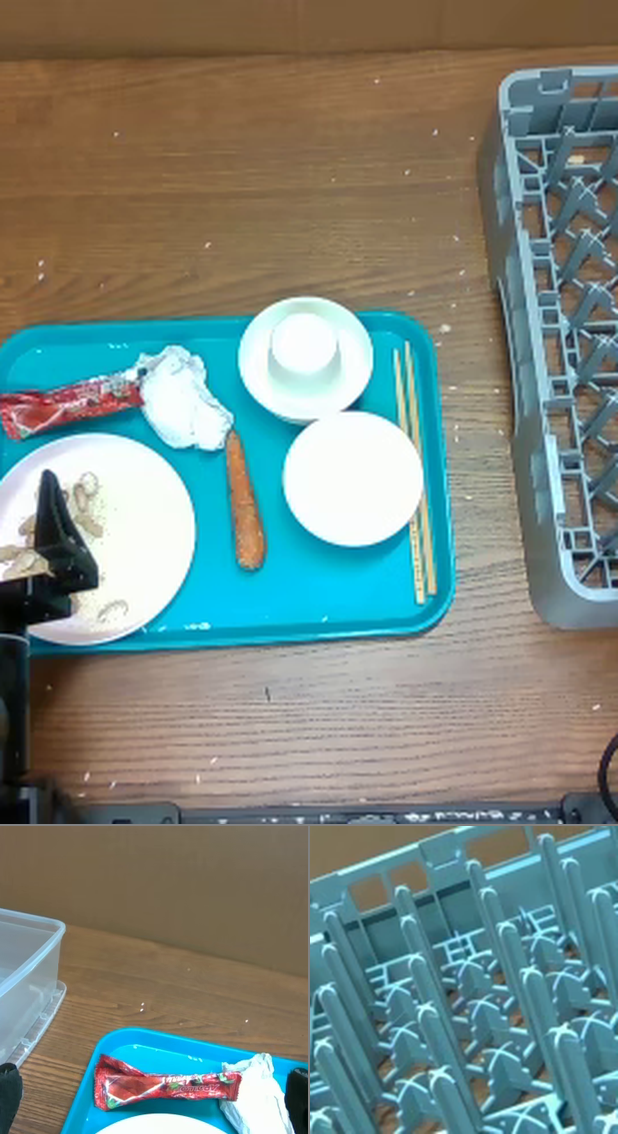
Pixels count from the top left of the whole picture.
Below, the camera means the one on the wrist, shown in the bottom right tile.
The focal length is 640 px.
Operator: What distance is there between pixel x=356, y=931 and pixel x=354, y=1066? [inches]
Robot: Approx. 5.9 inches.
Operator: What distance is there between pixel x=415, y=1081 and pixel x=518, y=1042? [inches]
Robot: Approx. 3.1 inches.
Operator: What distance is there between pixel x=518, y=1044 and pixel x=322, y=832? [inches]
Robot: Approx. 11.7 inches.
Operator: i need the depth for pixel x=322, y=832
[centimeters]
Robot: Approx. 58.3 centimeters.
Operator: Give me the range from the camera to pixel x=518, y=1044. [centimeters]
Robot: Approx. 41.2 centimeters.
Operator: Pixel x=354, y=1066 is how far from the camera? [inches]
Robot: Approx. 15.1 inches.
